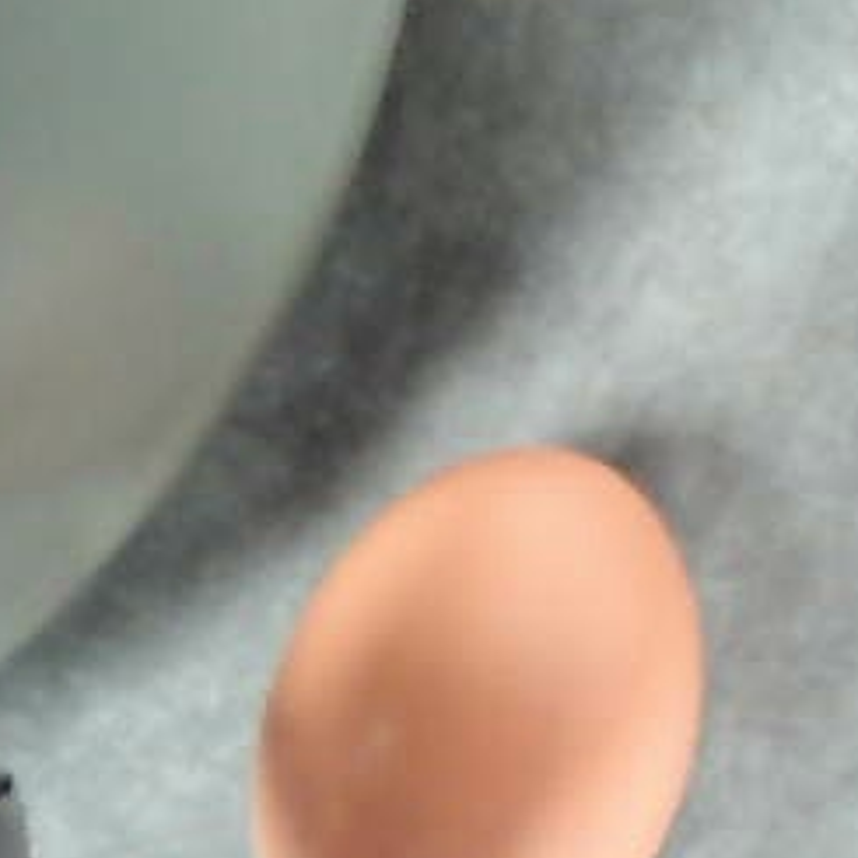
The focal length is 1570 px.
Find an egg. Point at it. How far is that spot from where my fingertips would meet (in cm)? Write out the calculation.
Where the fingertips would meet: at (601, 821), depth ~ 13.4 cm
Egg: at (481, 733), depth ~ 14.8 cm
Forward = object depth - fingertip depth = 14.8 - 13.4 = 1.4 cm
Right of the fingertips ~ -1.1 cm
Down from the fingertips ~ -0.6 cm
Distance = sqrt(forward**2 + right**2 + down**2) = sqrt(1.4**2 + (-1.1)**2 + (-0.6)**2) = 1.9 cm
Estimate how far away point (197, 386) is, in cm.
15.8
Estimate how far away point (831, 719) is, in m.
0.178
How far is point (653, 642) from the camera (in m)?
0.154
